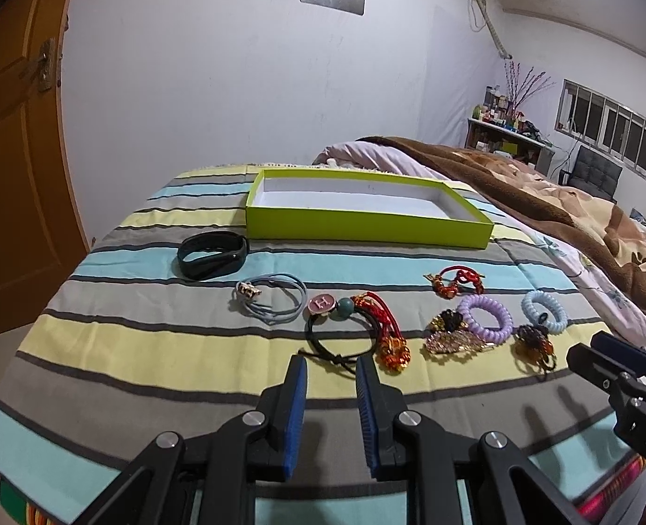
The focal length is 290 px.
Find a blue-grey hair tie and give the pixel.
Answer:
(276, 297)

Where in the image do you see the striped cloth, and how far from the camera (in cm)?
(147,342), 16.3 cm

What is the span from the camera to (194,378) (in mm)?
146

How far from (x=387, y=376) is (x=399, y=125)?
6.171 ft

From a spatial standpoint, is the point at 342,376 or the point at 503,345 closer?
the point at 342,376

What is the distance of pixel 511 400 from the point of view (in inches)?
5.52

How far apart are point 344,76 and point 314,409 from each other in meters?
1.612

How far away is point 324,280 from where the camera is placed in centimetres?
23.4

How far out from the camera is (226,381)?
14.7 centimetres

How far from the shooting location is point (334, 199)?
15.21 inches

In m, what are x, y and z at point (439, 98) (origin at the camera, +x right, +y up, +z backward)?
(0.848, 1.242, -1.760)

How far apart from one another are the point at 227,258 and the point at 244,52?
1.253 m

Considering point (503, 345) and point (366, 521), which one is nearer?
point (366, 521)

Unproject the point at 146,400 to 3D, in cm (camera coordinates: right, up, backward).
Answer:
(-10.1, -7.5, -12.7)

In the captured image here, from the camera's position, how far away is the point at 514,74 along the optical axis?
5.854 ft

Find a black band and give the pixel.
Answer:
[213, 255]

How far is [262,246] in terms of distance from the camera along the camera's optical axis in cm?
27.2

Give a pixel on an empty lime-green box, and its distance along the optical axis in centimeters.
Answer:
(367, 223), 28.0 centimeters

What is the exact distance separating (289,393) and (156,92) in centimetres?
130.8

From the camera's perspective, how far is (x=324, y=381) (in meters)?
0.154

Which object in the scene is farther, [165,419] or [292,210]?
[292,210]
